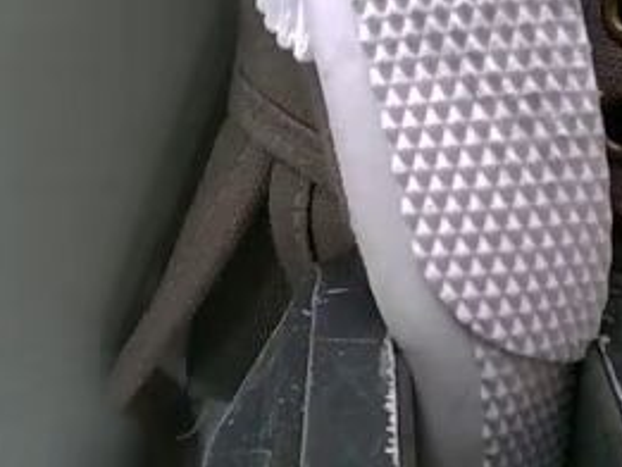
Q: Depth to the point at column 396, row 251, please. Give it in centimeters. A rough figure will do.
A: 7 cm.
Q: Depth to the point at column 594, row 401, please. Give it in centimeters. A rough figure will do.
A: 7 cm.
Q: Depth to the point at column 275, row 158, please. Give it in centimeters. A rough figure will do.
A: 11 cm.
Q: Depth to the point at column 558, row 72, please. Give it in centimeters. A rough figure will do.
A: 7 cm.
